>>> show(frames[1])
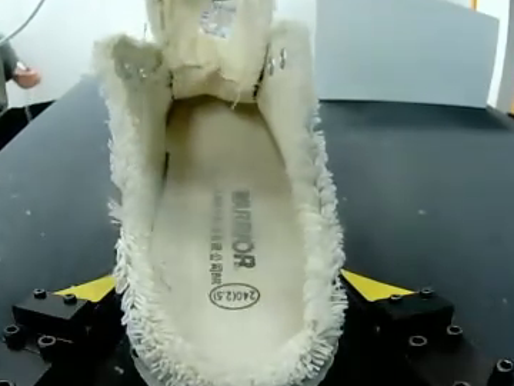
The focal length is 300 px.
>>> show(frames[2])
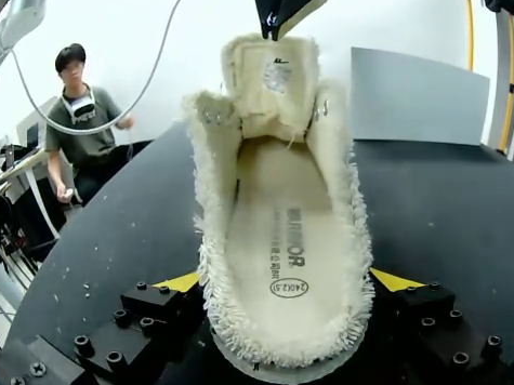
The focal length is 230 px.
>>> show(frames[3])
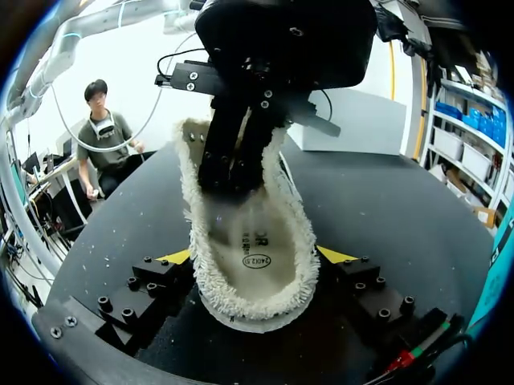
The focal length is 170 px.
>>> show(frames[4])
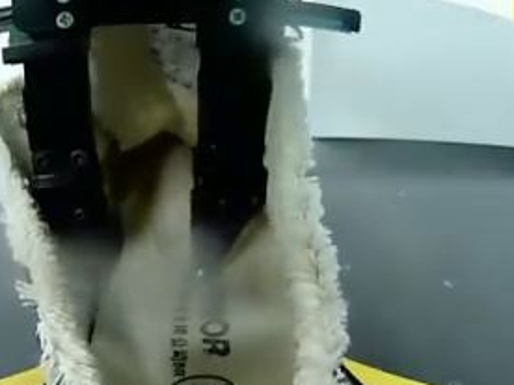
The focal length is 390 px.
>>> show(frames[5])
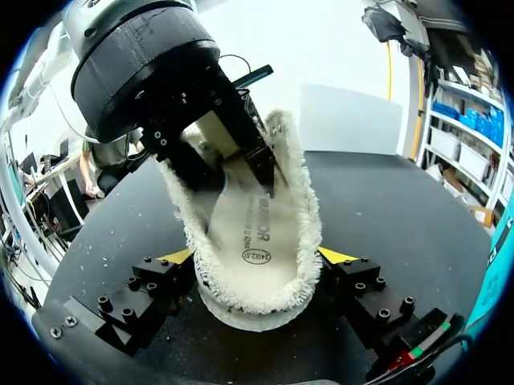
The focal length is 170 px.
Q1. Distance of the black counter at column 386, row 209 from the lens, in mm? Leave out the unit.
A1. 162

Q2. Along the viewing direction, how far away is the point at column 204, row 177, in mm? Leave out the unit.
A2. 130

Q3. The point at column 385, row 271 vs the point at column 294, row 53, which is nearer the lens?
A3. point at column 385, row 271

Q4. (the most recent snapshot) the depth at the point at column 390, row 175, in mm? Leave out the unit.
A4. 239

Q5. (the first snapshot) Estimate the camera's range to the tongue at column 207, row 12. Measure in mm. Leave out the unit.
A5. 154

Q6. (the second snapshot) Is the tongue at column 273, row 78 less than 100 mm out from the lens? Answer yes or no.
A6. no

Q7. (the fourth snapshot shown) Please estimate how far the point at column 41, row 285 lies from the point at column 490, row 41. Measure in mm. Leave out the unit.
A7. 413

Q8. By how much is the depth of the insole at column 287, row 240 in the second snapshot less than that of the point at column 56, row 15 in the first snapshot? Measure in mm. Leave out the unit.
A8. 933

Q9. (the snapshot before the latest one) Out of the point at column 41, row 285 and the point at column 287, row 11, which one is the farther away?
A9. point at column 287, row 11

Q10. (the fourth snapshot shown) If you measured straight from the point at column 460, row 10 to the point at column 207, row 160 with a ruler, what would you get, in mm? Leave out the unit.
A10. 325

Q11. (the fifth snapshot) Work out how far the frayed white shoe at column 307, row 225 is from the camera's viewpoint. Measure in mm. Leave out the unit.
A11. 86

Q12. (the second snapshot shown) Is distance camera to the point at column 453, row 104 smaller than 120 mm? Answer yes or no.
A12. no

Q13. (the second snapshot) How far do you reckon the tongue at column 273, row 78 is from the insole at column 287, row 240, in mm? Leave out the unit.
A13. 123

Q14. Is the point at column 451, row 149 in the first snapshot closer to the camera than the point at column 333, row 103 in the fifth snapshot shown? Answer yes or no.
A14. yes

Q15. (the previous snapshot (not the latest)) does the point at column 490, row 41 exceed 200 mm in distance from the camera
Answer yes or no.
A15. yes

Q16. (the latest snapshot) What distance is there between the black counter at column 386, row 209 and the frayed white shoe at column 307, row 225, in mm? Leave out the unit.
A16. 151

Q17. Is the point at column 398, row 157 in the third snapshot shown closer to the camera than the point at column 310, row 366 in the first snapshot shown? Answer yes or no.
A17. no

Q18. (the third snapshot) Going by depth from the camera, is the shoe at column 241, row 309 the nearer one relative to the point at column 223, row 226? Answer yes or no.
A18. yes

